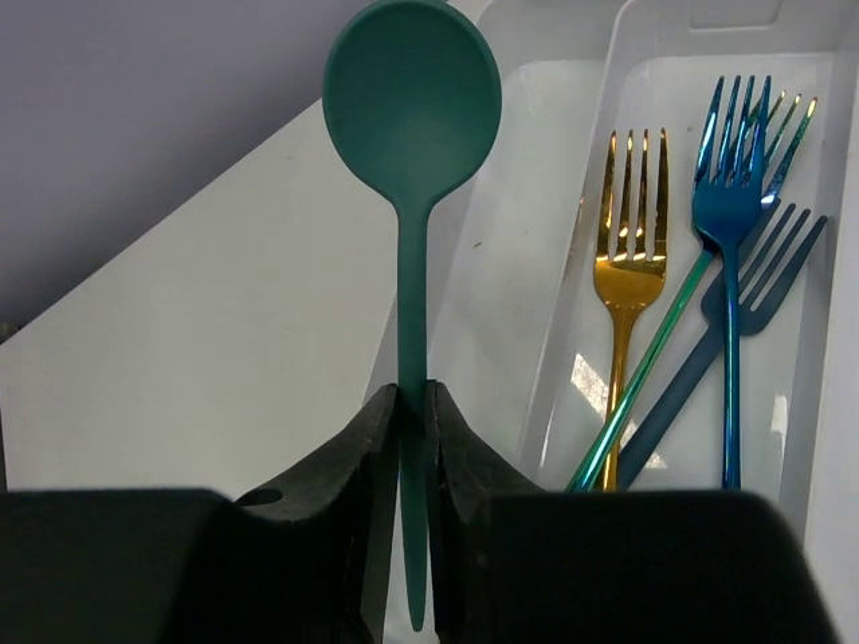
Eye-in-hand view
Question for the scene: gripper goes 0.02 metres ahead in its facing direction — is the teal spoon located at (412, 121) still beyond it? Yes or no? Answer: Yes
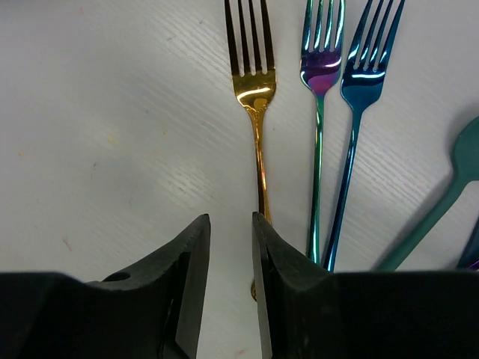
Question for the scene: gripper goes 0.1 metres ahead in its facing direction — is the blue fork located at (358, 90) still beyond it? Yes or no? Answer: No
